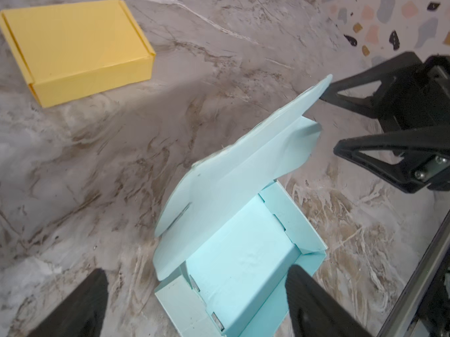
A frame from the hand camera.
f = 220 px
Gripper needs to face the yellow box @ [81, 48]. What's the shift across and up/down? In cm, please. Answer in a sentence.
Centering the claw on the yellow box @ [81, 48] means moving it 13.5 centimetres to the left and 7.4 centimetres up.

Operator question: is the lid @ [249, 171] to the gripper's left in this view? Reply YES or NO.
NO

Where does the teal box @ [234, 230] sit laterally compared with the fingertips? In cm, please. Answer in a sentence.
To line the gripper up with the teal box @ [234, 230], it needs to move 5.3 centimetres to the right.

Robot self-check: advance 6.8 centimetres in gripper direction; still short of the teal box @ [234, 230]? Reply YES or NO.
YES

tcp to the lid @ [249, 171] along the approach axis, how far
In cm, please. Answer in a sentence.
The fingertips would draw even with the lid @ [249, 171] after a forward move of 10.3 centimetres.

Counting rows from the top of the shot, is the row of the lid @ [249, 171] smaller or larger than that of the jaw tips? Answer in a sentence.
The row number is smaller for the lid @ [249, 171].

